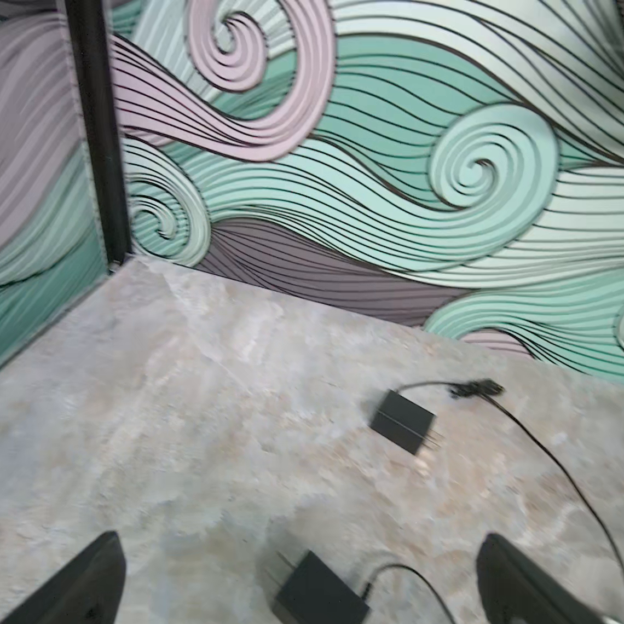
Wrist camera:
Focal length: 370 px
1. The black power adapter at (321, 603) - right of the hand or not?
Yep
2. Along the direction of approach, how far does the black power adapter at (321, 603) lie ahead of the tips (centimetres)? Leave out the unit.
6.6
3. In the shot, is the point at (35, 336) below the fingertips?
Nope
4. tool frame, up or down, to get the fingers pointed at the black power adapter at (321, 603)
down
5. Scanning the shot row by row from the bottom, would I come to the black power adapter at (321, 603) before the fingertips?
Yep
